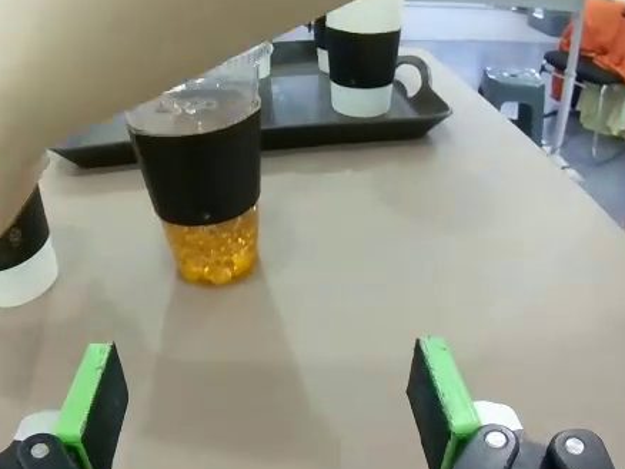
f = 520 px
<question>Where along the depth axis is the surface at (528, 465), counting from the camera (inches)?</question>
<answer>Estimated at 3.7 inches.</answer>
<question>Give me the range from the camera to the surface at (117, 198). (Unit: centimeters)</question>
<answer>Roughly 40.6 centimeters.</answer>
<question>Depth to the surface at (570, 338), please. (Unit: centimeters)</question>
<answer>27.4 centimeters or so.</answer>
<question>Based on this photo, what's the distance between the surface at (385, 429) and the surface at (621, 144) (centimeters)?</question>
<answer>approx 286.0 centimeters</answer>
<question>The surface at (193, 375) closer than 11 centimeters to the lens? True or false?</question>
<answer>false</answer>
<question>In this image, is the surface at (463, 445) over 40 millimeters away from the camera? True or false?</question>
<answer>true</answer>
